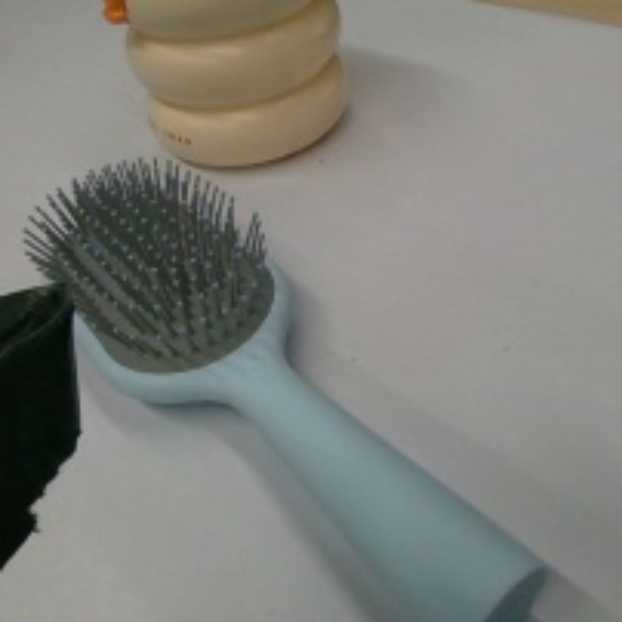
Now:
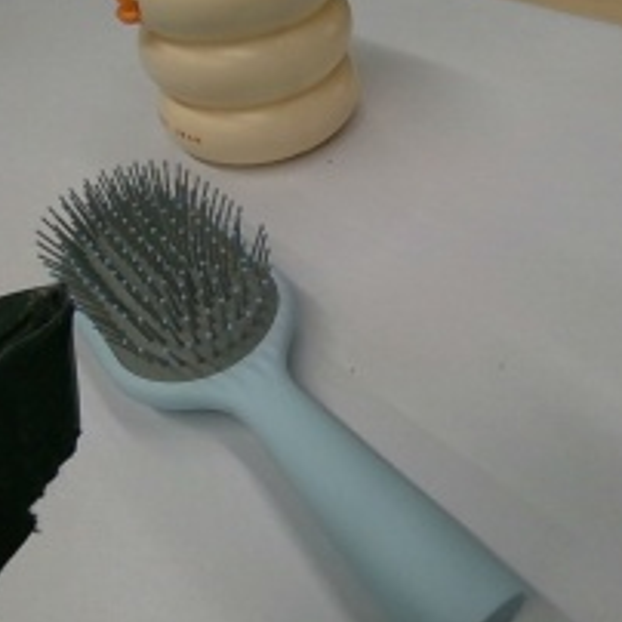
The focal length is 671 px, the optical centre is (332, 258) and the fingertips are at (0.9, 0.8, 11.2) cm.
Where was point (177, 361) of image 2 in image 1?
[170, 351]
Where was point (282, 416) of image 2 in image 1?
[282, 405]
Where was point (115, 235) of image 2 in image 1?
[103, 227]
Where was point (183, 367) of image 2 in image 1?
[176, 358]
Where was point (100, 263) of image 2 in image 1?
[87, 254]
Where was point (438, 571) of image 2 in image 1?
[453, 551]
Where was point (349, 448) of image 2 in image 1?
[353, 432]
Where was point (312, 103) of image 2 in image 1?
[302, 101]
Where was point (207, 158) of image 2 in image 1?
[197, 161]
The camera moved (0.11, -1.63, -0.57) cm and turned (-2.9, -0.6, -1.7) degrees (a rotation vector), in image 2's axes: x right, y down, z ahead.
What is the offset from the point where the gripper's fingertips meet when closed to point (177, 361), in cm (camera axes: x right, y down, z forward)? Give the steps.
Same point in image 1: (170, 351)
Lens distortion: small
Corrected for the turn = (170, 351) rotated by (2.9, 0.6, 1.7) degrees = (176, 312)
Shift in y = 312 - 361 = -49 px
Pixels from centre = 312 - 258 = 54 px
Depth = (focal length * move down - pixels from centre * move ahead) / shift = (671 * (-1.63) - 54 * (-0.57)) / (-49) = (-1093.73 - (-30.78)) / (-49) = -1062.95 / (-49) = 21.7 cm
Right of the camera = (x - centre x) * depth / focal length = (177 - 332) * 21.7 / 671 = -5.0 cm
Down from the camera = (y - centre y) * depth / focal length = (361 - 258) * 21.7 / 671 = 3.3 cm
From the fingertips = (right, down, depth) - fingertips = (-5.0, 3.3, 21.7) - (0.9, 0.8, 11.2) = (-5.9, 2.5, 10.5) cm
Between the fingers? no
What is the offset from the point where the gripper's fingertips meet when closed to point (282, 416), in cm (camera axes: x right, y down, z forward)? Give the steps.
Same point in image 1: (282, 405)
Lens distortion: small
Corrected for the turn = (282, 405) rotated by (2.9, 0.6, 1.7) degrees = (286, 368)
Shift in y = 368 - 416 = -48 px
Pixels from centre = 368 - 258 = 110 px
Depth = (focal length * move down - pixels from centre * move ahead) / shift = (671 * (-1.63) - 110 * (-0.57)) / (-48) = (-1093.73 - (-62.7)) / (-48) = -1031.03 / (-48) = 21.5 cm
Right of the camera = (x - centre x) * depth / focal length = (282 - 332) * 21.5 / 671 = -1.6 cm
Down from the camera = (y - centre y) * depth / focal length = (416 - 258) * 21.5 / 671 = 5.1 cm
From the fingertips = (right, down, depth) - fingertips = (-1.6, 5.1, 21.5) - (0.9, 0.8, 11.2) = (-2.5, 4.3, 10.3) cm
Between the fingers? no
